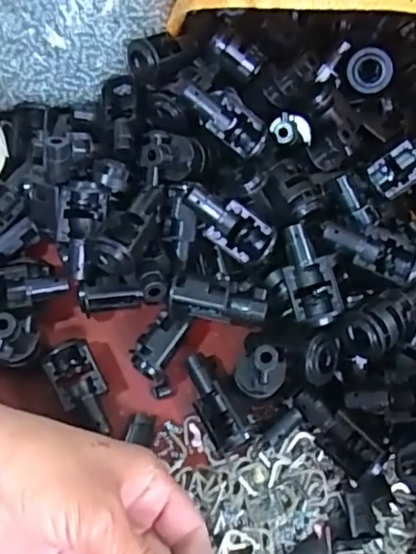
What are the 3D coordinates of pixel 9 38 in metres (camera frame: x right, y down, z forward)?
(-0.120, -0.144, 0.346)

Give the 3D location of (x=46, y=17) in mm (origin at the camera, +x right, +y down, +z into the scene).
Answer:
(-94, -151, 332)

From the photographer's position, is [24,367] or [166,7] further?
[166,7]

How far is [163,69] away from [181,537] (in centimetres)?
25.2

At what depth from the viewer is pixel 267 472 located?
1.054ft

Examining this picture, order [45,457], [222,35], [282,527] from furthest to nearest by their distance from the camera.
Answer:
[222,35] > [282,527] > [45,457]

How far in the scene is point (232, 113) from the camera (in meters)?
0.329

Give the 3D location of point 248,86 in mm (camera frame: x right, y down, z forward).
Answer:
(25, -120, 359)

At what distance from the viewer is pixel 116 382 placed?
34.0cm

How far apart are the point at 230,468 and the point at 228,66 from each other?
236 mm

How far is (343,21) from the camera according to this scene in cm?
36.4

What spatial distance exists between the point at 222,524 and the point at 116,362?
103 millimetres

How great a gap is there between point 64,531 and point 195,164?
19.4 cm

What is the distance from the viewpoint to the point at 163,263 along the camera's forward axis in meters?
0.320

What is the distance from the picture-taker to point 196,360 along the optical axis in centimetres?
32.9

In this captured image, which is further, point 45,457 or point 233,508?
point 233,508

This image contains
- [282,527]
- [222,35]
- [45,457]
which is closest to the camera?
[45,457]

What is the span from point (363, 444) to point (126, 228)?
0.171m

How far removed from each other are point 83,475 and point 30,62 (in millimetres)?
243

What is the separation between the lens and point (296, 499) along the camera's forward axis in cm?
31.7

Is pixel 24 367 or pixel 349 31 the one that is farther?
pixel 349 31

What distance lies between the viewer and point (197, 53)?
35.3 centimetres

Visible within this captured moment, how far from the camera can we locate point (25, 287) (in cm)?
33.0
